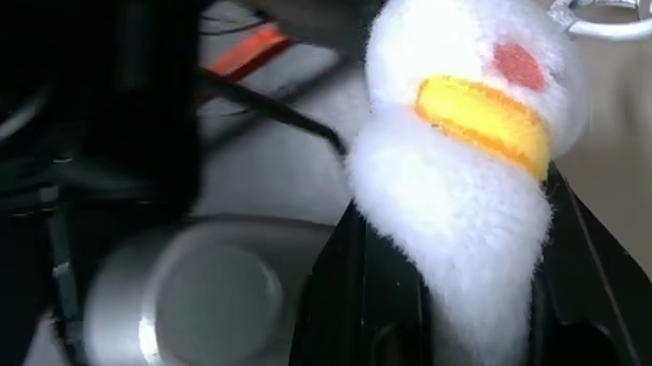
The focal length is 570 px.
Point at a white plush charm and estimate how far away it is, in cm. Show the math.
Pixel: (463, 128)
Edge pixels: (351, 180), (549, 219)
Span in pixels = sqrt((549 - 351)^2 + (219 - 180)^2) = 202 px
Real span ≈ 2.4 cm
Depth = focal length * real span / span in pixels = 570 * 2.4 / 202 = 6.8 cm
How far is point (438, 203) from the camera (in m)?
0.064
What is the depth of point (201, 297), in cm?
26.5
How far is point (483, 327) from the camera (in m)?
0.062
